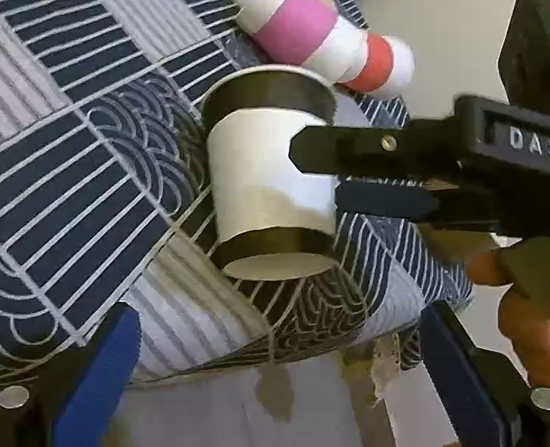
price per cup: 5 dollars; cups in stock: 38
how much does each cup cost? each cup costs 5 dollars.
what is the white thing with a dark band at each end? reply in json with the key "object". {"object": "cup"}
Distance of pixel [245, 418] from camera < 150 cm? Yes.
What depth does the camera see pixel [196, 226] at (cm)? 22.0 cm.
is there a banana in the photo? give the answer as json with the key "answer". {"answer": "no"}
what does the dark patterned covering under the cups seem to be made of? it seems to be made of fabric.
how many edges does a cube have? a cube has 12 edges.
